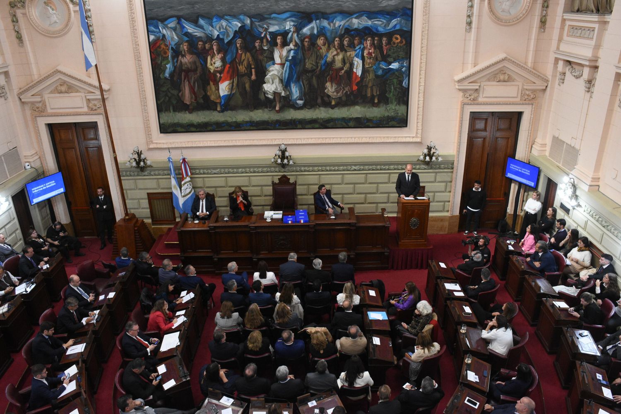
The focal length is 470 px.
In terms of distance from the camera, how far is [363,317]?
316 inches

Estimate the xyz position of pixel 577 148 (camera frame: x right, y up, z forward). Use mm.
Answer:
(5800, 1278, 10203)

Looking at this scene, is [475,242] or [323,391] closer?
[323,391]

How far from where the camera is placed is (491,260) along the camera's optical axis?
36.0 feet

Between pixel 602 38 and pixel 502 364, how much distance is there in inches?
266

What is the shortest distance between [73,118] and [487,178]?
10.8 metres

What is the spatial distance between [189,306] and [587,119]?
881cm

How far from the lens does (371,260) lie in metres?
10.9

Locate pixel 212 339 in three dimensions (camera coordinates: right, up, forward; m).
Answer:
(-1.83, -2.47, 8.72)

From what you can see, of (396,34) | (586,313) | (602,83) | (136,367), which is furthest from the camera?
(396,34)

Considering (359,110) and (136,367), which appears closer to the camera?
(136,367)

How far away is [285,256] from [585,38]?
7895 millimetres

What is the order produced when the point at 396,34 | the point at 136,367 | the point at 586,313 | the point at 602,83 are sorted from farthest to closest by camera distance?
the point at 396,34 → the point at 602,83 → the point at 586,313 → the point at 136,367

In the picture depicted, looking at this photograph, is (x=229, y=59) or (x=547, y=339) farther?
(x=229, y=59)

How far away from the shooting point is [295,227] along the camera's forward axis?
34.3ft

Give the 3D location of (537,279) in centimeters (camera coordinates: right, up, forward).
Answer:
(429, -138, 887)

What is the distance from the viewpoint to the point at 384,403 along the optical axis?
595 centimetres

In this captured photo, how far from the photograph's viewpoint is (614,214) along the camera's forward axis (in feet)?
28.5

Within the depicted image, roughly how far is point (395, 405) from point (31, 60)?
434 inches

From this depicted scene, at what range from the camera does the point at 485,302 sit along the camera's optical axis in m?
8.73

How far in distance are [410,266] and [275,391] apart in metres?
5.49

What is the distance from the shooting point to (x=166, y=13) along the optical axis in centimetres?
1088

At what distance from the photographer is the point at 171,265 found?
29.7ft
